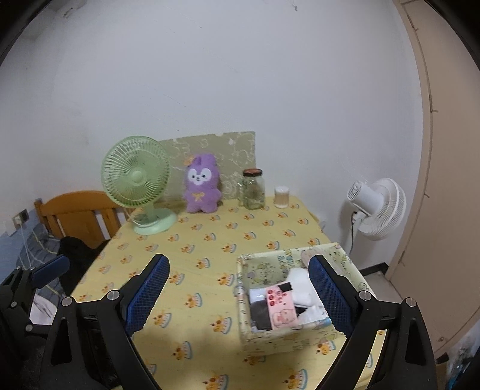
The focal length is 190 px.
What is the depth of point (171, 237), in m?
0.547
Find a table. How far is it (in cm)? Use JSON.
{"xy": [204, 252], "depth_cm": 47.8}
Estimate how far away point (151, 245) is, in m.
0.510
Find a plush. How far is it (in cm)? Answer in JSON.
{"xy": [202, 184], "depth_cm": 65.8}
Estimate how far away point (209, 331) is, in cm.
26.7
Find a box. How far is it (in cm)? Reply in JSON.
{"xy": [269, 337], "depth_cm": 17.2}
